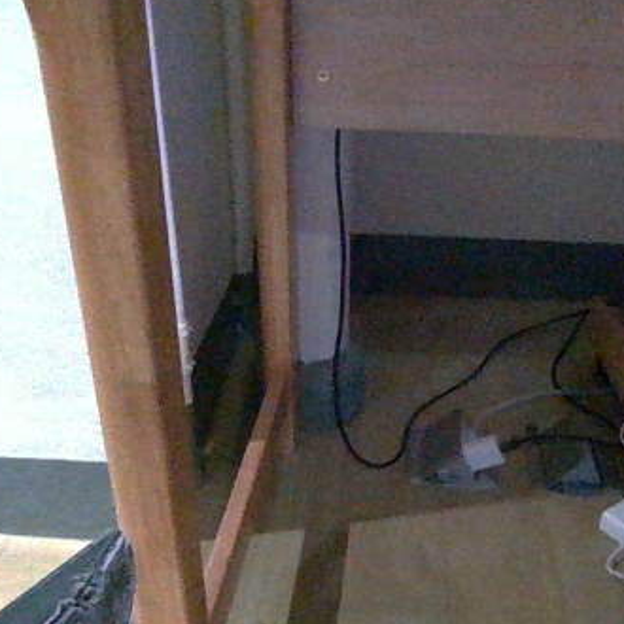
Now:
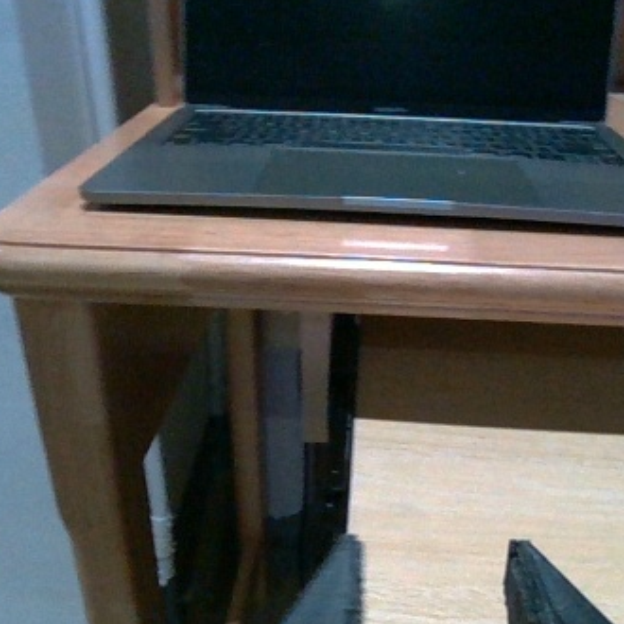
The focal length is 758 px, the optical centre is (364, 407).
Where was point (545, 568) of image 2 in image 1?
on the gripper
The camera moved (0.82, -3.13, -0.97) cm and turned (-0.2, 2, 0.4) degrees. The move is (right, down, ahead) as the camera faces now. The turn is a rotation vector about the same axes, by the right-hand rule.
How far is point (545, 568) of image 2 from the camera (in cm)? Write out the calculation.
In image 1: it moves with the camera, so can't triangulate
Depth: about 9.2 cm
